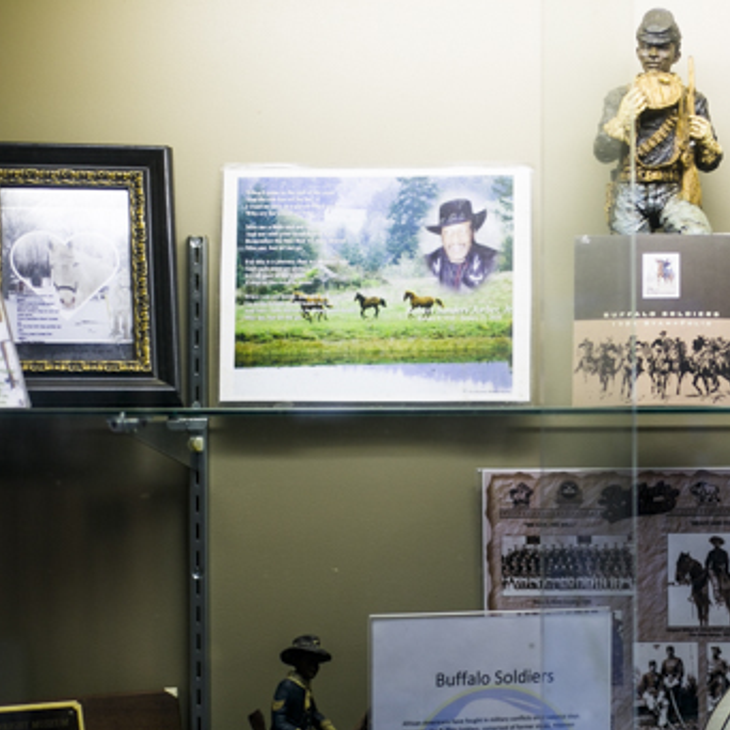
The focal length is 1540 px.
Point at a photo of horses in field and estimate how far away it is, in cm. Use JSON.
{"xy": [374, 284], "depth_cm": 143.4}
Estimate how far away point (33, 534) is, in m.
1.433
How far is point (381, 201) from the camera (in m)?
1.439
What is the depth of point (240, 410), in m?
1.405
